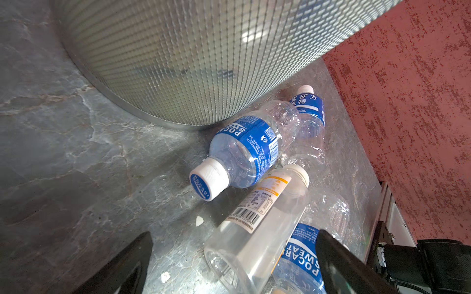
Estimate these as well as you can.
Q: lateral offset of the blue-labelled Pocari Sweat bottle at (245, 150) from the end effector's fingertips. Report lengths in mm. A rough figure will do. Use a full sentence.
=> The left/right displacement of the blue-labelled Pocari Sweat bottle at (245, 150) relative to the tool tip is 12 mm right.
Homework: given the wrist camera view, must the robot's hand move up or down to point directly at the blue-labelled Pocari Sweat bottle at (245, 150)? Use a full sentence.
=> To be aimed dead at the blue-labelled Pocari Sweat bottle at (245, 150), I should move in my camera view up.
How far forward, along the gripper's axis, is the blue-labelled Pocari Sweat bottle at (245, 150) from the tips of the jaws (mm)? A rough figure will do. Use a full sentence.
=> Projected onto the approach axis, the distance from the fingertips to the blue-labelled Pocari Sweat bottle at (245, 150) comes to 71 mm.
